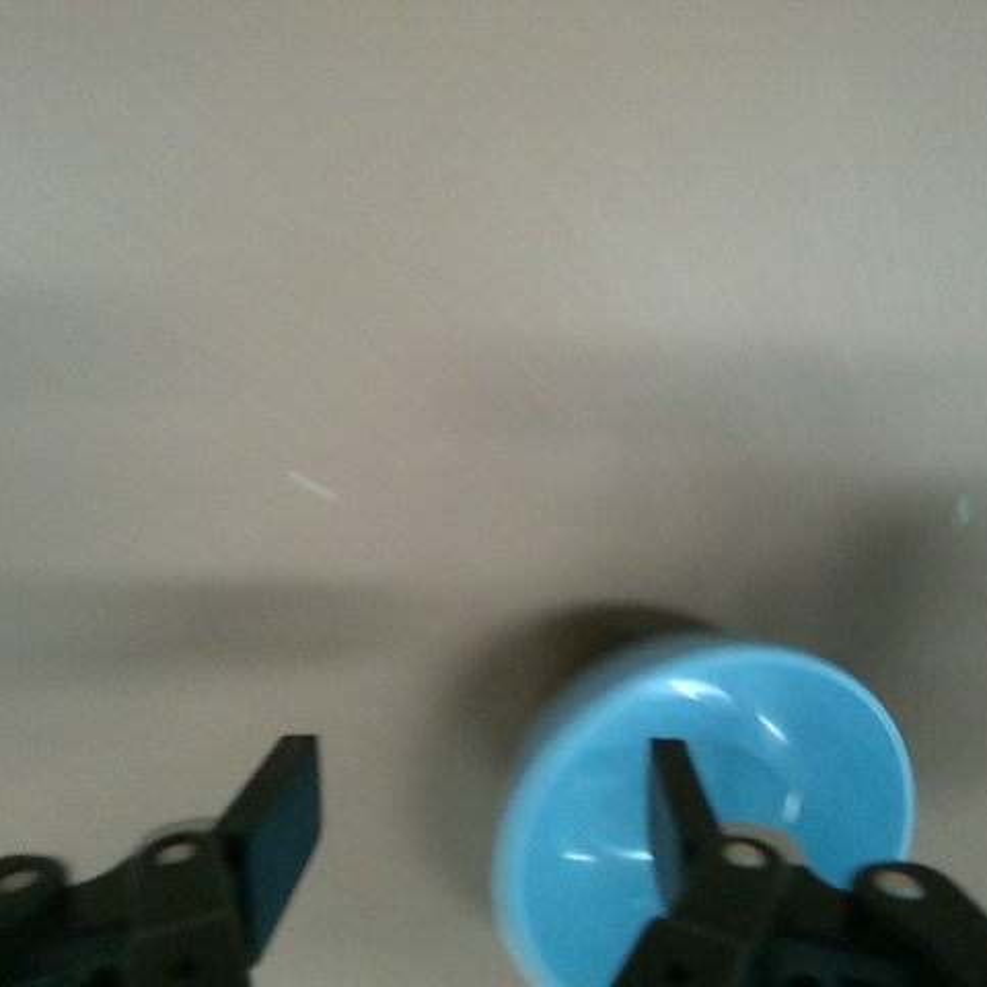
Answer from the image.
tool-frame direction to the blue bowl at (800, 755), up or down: down
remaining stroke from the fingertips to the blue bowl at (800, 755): 3.8 in
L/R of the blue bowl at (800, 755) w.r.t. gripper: right
